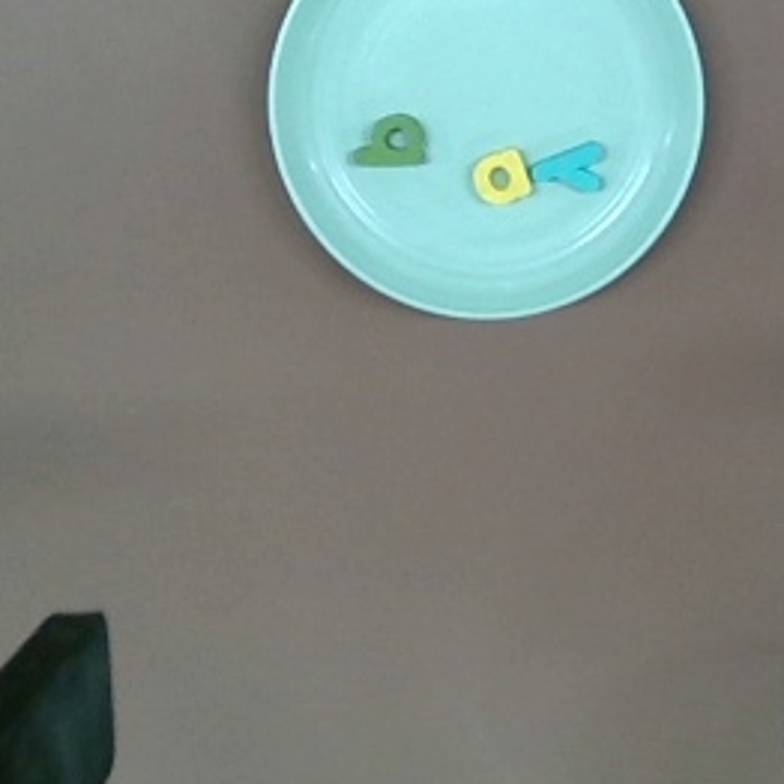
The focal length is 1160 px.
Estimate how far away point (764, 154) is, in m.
0.559
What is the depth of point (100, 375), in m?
0.581
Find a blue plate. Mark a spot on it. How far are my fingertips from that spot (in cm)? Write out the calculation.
Where the fingertips would meet: at (461, 647), depth ≈ 16.4 cm
Blue plate: at (486, 73), depth ≈ 54.6 cm
Ahead = object depth − fingertip depth = 54.6 − 16.4 = 38.2 cm
Right of the fingertips ≈ -1.3 cm
Down from the fingertips ≈ -13.2 cm
Total distance = √(ahead² + right² + down²) = √(38.2² + (-1.3)² + (-13.2)²) = 40.4 cm
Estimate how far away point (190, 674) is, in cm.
61.9
